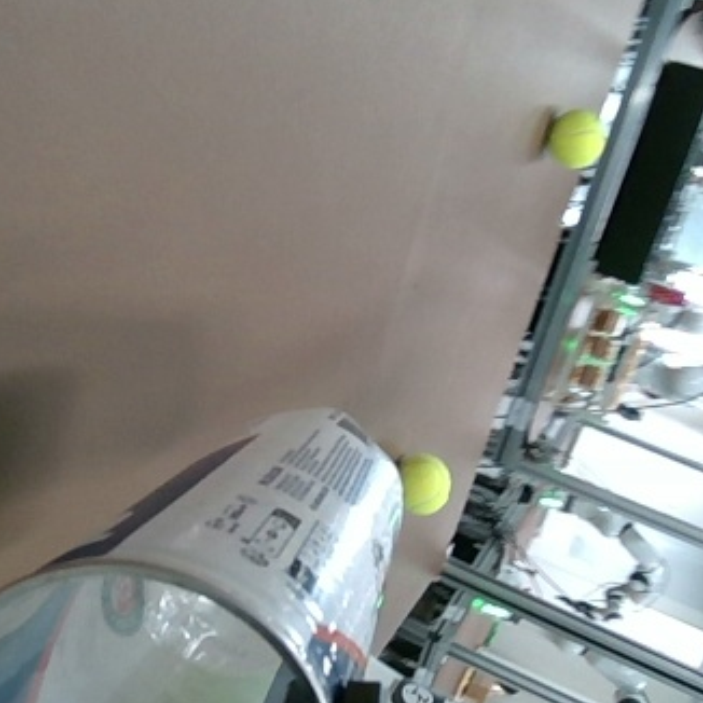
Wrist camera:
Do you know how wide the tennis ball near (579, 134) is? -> About 6.5 centimeters across.
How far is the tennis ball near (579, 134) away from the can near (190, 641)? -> Around 94.6 centimeters.
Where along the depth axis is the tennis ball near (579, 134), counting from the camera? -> About 99.4 centimeters from the camera.
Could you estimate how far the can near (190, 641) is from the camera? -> Around 18.9 centimeters.
